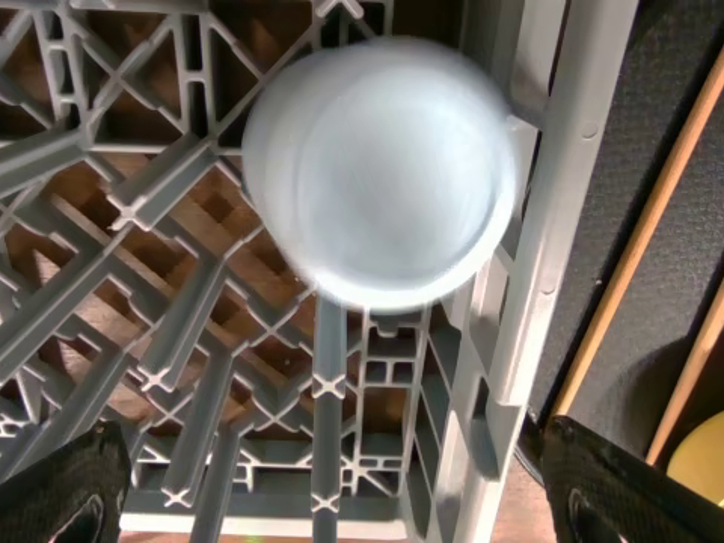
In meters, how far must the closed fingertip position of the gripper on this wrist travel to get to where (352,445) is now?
0.189

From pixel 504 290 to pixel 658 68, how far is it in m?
0.118

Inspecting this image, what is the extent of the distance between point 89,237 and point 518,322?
186 millimetres

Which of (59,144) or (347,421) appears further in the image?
(347,421)

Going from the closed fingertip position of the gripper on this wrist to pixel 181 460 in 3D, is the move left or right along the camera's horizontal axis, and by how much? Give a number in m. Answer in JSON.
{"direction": "left", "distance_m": 0.062}

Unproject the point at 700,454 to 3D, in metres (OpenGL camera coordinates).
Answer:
(0.181, -0.098, -0.268)

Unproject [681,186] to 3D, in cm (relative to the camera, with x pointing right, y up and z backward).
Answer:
(13.9, 3.7, -21.9)

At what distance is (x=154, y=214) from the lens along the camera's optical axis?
5.12 inches

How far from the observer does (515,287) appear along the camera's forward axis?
13.2 centimetres

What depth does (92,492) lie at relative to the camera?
8.0 cm

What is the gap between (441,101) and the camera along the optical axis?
0.098m

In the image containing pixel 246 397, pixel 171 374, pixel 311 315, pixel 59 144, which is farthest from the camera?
pixel 246 397

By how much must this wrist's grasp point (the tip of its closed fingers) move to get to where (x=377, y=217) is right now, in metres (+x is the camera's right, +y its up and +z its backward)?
(0.009, 0.045, -0.009)

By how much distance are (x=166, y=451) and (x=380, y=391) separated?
0.124 metres

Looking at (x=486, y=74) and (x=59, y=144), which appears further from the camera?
(x=59, y=144)

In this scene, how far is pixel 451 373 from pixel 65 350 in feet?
0.630

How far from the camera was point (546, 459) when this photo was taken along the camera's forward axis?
96 mm

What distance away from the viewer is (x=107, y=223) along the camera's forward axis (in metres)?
0.217

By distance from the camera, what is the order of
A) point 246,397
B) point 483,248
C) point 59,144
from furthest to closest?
point 246,397 > point 59,144 > point 483,248

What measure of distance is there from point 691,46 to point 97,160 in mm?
237

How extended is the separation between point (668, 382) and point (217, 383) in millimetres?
236

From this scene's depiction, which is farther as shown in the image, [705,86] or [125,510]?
[125,510]

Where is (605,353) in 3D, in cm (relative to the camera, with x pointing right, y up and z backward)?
(12.6, -4.3, -25.9)

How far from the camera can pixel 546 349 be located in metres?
0.256

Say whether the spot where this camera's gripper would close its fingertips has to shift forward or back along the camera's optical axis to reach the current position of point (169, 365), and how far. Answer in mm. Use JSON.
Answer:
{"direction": "forward", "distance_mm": 53}

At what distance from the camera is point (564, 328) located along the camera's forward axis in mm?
250

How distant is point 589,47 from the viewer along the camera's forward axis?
0.335 ft
